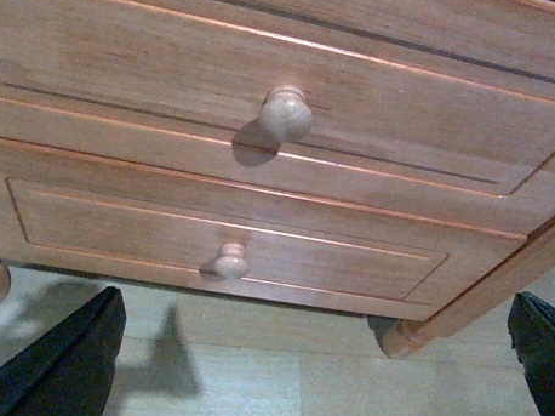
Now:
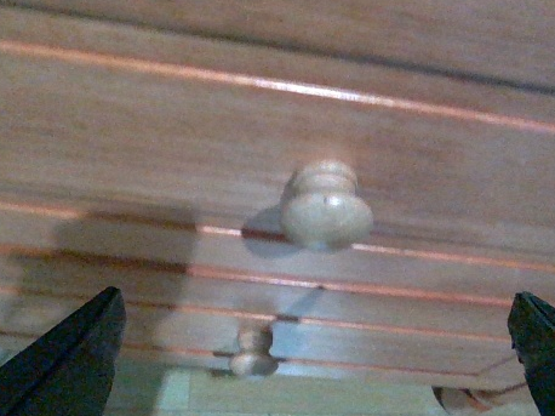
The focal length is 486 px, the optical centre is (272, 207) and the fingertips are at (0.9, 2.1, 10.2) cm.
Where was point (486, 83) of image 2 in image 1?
[373, 37]
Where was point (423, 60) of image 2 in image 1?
[338, 21]
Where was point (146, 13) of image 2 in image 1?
out of view
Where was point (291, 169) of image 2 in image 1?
[266, 91]
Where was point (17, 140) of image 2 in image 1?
[103, 61]
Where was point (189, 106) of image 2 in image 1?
[210, 43]
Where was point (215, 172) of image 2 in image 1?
[220, 91]
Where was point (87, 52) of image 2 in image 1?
[159, 6]
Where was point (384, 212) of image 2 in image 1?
[323, 127]
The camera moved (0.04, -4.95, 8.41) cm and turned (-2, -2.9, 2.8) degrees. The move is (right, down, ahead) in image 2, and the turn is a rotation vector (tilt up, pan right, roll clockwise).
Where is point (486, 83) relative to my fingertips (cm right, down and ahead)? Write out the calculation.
Match in image 1: (373, 37)
Lens distortion: small
Without the rotation = (373, 37) rotated by (2, 2.9, -2.8) degrees = (391, 10)
Shift in x = 391 - 486 = -95 px
Pixels from centre = 391 - 272 = 119 px
Depth = (focal length · move right - pixels from centre · move ahead) / shift = (486 · 0.04 - 119 · 8.41) / (-95) = (19.44 - 1000.79) / (-95) = -981.35 / (-95) = 10.3 cm
Right of the camera = (x - centre x) · depth / focal length = (486 - 272) · 10.3 / 486 = 4.5 cm
Down from the camera = (y - centre y) · depth / focal length = (83 - 207) · 10.3 / 486 = -2.6 cm
From the fingertips = (right, down, depth) - fingertips = (4.5, -2.6, 10.3) - (0.9, 2.1, 10.2) = (3.6, -4.7, 0.1) cm
Is that point where the fingertips would close? no
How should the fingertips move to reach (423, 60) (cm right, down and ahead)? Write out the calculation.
Match in image 1: (338, 21)
Lens distortion: small
Without the rotation = (338, 21) rotated by (2, 2.9, -2.8) degrees = (355, -4)
Shift in x = 355 - 423 = -68 px
Pixels from centre = 355 - 272 = 83 px
Depth = (focal length · move right - pixels from centre · move ahead) / shift = (486 · 0.04 - 83 · 8.41) / (-68) = (19.44 - 698.03) / (-68) = -678.59 / (-68) = 10.0 cm
Right of the camera = (x - centre x) · depth / focal length = (423 - 272) · 10.0 / 486 = 3.1 cm
Down from the camera = (y - centre y) · depth / focal length = (60 - 207) · 10.0 / 486 = -3.0 cm
From the fingertips = (right, down, depth) - fingertips = (3.1, -3.0, 10.0) - (0.9, 2.1, 10.2) = (2.2, -5.1, -0.2) cm
Is that point where the fingertips would close? no
